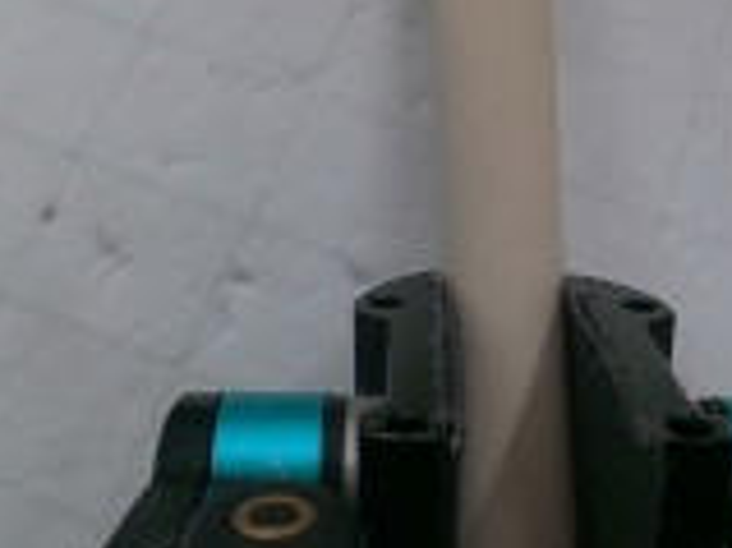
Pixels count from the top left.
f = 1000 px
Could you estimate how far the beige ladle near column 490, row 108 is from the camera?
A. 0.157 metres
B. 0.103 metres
B.

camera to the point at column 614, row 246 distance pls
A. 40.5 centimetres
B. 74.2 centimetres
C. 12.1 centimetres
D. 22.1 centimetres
C.

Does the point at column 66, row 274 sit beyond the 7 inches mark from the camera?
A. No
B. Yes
A.

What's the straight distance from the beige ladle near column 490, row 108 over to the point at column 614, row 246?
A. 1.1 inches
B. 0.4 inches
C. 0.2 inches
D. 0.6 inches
A.

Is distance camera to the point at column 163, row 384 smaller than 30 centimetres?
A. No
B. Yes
B.

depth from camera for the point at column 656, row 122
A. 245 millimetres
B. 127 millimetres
B.

